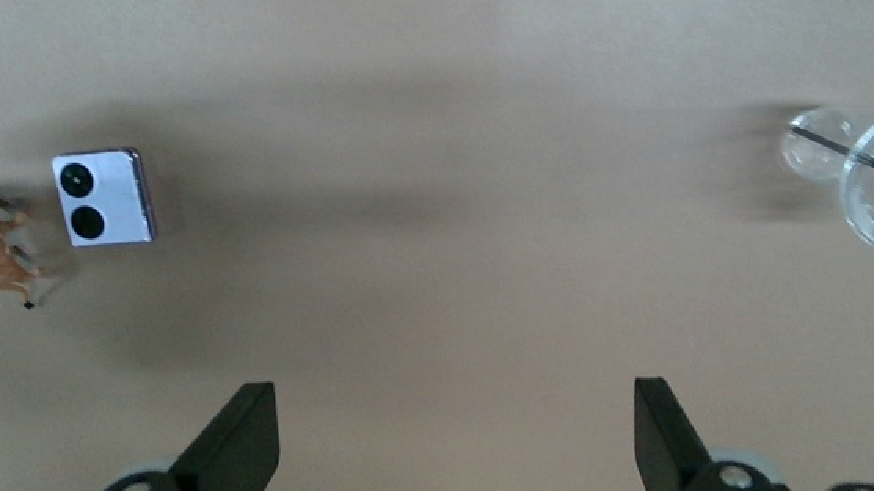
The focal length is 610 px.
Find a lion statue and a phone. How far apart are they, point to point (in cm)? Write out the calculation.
Lion statue: at (0, 275), depth ≈ 55.0 cm
Phone: at (102, 198), depth ≈ 53.6 cm
Gap across the image ≈ 12.5 cm
Depth gap = 55.0 - 53.6 = 1.4 cm
Distance = sqrt(gap across the image^2 + depth gap^2) = sqrt(12.5^2 + 1.4^2) = 12.6 cm
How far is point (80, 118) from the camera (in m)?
0.539
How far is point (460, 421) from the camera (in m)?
0.584
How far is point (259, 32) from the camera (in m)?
0.513
